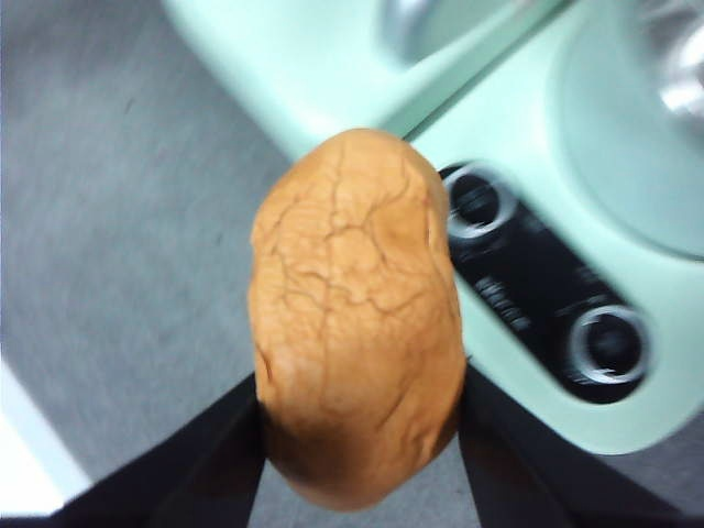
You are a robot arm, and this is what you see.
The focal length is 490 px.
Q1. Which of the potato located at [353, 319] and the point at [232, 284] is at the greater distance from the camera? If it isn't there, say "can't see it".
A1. the point at [232, 284]

